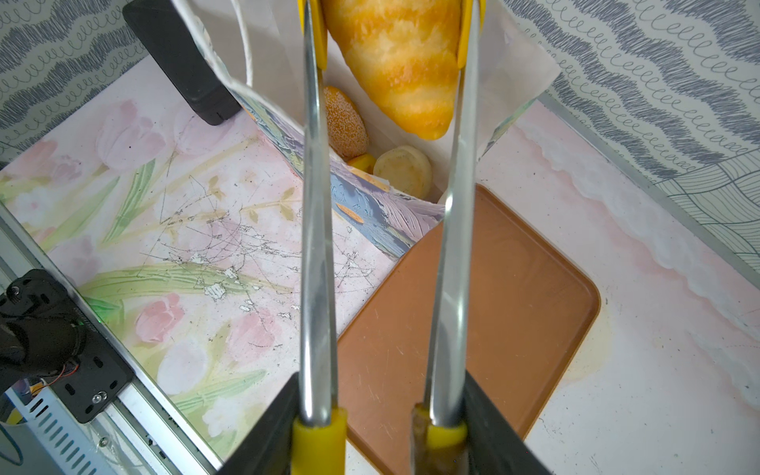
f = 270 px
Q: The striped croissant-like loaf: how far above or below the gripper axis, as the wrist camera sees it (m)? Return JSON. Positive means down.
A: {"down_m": -0.104}
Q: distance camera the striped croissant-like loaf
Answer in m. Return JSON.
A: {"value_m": 0.099}
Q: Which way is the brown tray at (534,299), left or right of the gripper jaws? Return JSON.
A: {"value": "right"}
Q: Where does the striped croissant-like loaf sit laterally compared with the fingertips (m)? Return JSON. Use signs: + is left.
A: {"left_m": -0.007}
